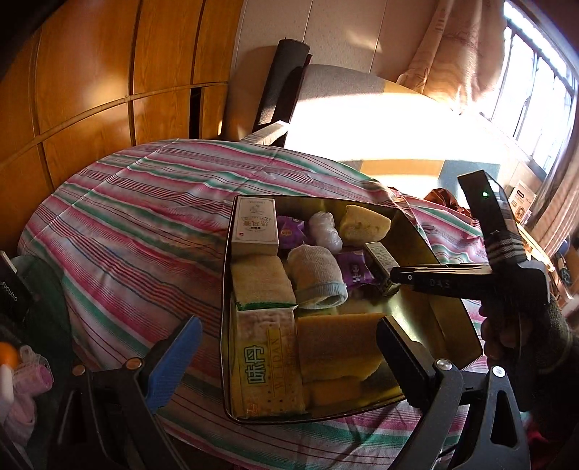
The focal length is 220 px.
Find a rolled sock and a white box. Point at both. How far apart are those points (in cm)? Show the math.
Rolled sock: at (315, 277), depth ≈ 22.5 cm
White box: at (255, 225), depth ≈ 25.4 cm
Gap across the image ≈ 8.6 cm
Depth gap = 25.4 - 22.5 = 2.9 cm
Straight-line distance = √(gap across the image² + depth gap²) = √(8.6² + 2.9²) = 9.1 cm
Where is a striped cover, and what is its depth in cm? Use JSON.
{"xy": [145, 223], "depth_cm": 29.8}
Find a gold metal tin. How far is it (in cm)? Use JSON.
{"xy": [449, 325], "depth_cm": 22.6}
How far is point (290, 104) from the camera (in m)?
0.884
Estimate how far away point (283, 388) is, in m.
0.153
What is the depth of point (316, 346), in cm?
16.3
